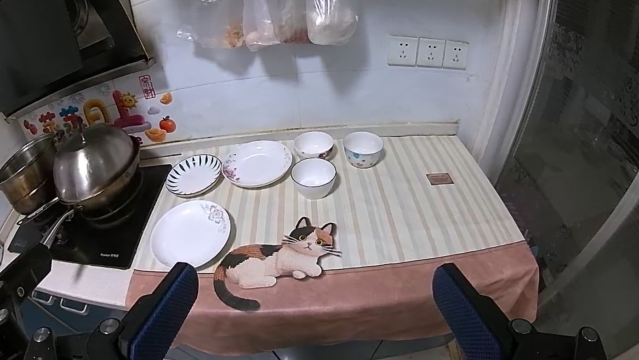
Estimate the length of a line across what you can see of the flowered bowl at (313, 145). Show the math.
True size: about 12.9 cm
Edges: (293, 145), (334, 144)
Size in the image = sqrt((334 - 293)^2 + (145 - 144)^2) = 41 px
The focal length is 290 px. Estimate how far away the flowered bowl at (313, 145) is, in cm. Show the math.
Depth = focal length * true size / size in the image = 290 * 12.9 / 41 = 91.2 cm
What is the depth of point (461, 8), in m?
0.667
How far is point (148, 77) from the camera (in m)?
0.753
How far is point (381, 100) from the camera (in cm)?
88.9
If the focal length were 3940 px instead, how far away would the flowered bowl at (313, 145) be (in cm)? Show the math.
Depth = focal length * true size / size in the image = 3940 * 12.9 / 41 = 1239.7 cm
